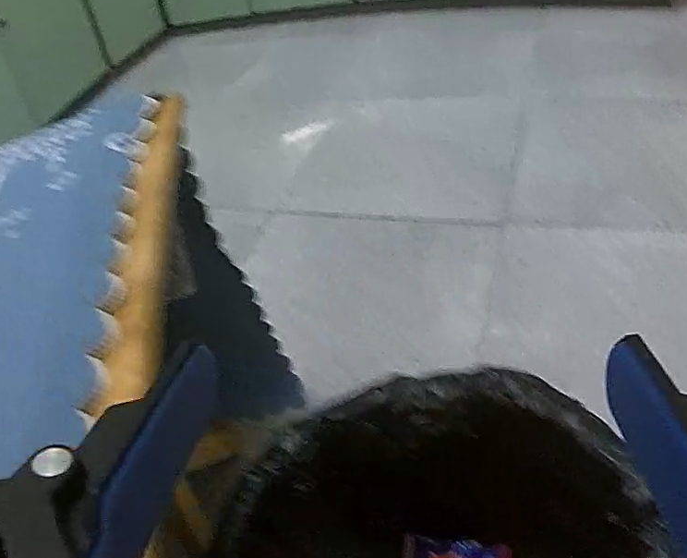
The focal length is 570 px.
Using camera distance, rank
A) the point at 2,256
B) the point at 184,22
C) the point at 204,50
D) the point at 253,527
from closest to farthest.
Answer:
the point at 2,256 < the point at 253,527 < the point at 204,50 < the point at 184,22

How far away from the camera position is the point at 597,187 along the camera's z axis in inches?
40.06

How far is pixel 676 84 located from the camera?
1.208 metres

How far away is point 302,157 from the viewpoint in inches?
52.82

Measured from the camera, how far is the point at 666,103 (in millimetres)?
1161

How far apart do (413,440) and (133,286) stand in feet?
0.853

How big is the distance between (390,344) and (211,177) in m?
0.713

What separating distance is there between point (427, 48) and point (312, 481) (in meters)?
1.506

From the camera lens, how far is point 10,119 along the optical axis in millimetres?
1659

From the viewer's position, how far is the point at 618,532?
0.341 meters

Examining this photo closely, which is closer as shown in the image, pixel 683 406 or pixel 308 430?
pixel 683 406

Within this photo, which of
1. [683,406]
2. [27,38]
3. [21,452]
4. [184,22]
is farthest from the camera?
[184,22]

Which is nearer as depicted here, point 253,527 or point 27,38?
point 253,527

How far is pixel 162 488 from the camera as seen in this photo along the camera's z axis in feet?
0.303

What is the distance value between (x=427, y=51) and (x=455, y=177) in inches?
27.04

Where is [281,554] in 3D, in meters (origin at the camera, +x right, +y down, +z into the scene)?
(-0.057, 0.234, 0.438)

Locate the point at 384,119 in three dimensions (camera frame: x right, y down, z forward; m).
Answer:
(0.100, -0.397, 1.378)

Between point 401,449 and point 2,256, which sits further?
point 401,449

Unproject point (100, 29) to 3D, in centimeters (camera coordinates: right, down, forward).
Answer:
(-100.7, -94.9, 196.6)

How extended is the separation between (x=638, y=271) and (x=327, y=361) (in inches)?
20.88

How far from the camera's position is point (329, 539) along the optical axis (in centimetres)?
48.0

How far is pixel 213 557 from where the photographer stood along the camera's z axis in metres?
0.392

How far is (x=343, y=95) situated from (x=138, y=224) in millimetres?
1258
